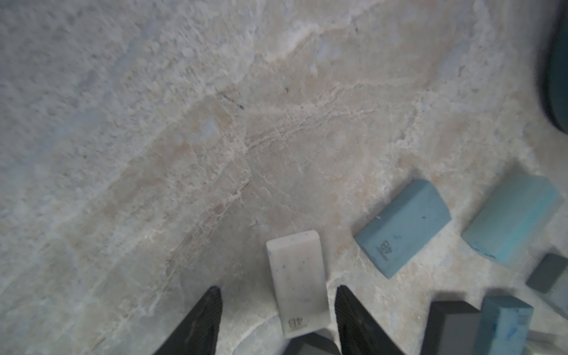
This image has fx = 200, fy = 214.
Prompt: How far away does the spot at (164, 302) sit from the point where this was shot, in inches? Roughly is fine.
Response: 4

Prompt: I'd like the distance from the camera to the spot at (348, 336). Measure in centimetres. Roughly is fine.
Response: 8

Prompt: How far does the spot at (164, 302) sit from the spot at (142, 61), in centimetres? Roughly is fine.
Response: 10

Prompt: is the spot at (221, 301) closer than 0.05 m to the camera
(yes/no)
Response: no

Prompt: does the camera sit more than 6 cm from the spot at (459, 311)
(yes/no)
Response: yes

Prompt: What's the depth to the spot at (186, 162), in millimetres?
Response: 86

